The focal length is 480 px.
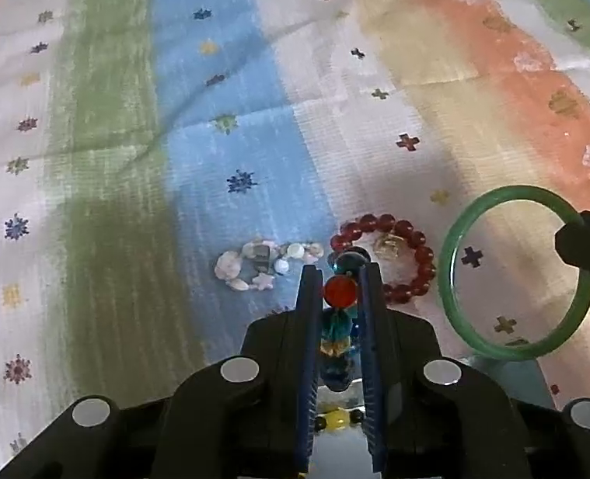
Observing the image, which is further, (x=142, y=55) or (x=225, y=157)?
(x=142, y=55)

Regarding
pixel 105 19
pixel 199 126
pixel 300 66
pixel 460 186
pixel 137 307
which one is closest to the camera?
pixel 137 307

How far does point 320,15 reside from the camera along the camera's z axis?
18.44 inches

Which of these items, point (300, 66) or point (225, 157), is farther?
point (300, 66)

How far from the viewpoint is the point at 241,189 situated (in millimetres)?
362

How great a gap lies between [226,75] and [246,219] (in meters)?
0.157

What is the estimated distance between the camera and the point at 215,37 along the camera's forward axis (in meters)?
0.451

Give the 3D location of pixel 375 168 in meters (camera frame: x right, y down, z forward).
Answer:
(0.064, -0.055, 0.370)

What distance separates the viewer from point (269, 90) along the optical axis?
410 mm

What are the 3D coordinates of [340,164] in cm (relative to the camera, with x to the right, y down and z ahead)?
(3.5, -5.8, 37.1)

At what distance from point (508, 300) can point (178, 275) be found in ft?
0.758

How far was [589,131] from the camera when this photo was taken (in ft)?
1.324

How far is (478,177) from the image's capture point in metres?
0.368

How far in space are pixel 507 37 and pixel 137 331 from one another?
1.574 ft

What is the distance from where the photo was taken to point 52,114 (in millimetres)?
394

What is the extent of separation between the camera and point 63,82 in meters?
0.414

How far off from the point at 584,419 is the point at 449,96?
398 mm

